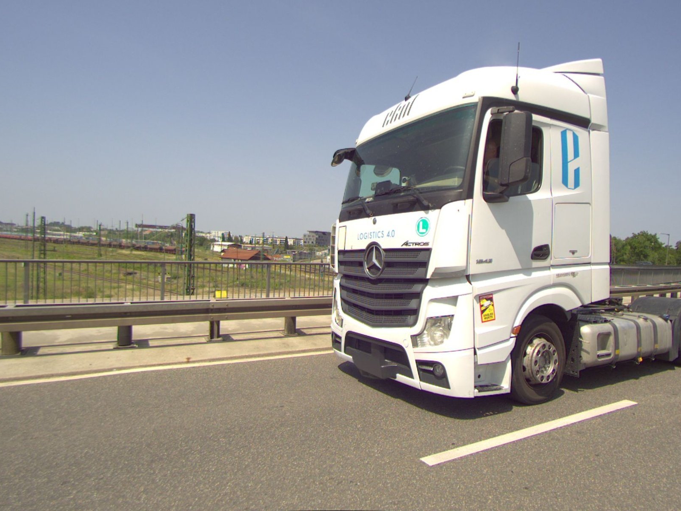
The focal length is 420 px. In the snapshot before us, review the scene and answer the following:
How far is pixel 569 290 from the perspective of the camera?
4657 millimetres

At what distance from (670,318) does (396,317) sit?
13.2 ft

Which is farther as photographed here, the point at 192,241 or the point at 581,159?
the point at 192,241

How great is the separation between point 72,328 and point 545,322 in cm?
662

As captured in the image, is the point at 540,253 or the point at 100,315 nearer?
the point at 540,253

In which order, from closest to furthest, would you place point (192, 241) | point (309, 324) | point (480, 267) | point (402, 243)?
point (480, 267), point (402, 243), point (309, 324), point (192, 241)

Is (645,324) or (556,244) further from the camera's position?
(645,324)

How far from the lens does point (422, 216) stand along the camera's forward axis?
4.99 meters

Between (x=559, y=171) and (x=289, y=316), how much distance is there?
4.80 m

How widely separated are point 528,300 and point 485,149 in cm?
286

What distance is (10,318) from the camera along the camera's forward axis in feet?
17.4

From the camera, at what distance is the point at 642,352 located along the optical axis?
6726 mm

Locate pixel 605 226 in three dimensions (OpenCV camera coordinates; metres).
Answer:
(3.20, -0.34, 5.07)

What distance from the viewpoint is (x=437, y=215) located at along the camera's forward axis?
4774 mm

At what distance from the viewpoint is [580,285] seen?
479 centimetres

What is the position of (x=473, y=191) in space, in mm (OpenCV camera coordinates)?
(1399, -642, 4422)

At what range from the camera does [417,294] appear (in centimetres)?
507

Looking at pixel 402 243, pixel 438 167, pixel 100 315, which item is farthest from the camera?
pixel 438 167

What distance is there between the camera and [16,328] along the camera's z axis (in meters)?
5.49

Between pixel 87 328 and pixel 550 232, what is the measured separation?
671 cm

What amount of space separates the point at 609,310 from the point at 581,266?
3.61 feet

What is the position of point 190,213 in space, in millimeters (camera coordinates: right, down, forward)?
(-9178, -2487, 25656)

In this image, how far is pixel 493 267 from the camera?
4.22m
